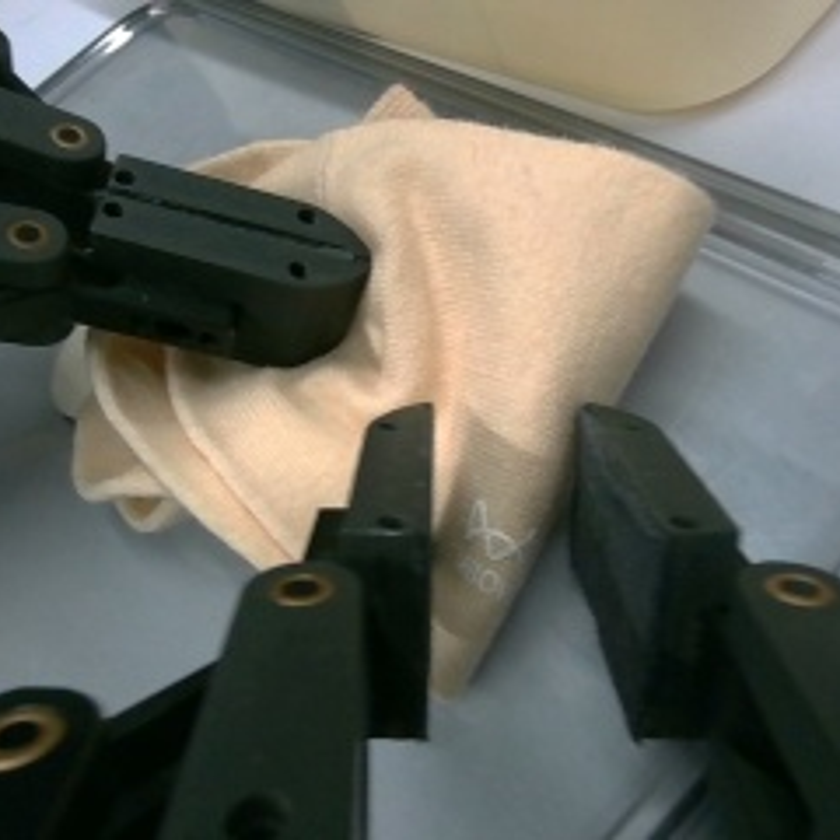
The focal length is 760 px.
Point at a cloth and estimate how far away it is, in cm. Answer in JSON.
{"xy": [530, 232], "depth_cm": 9.5}
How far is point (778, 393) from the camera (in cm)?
11.6
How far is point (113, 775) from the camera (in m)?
0.06
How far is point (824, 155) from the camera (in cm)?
13.7
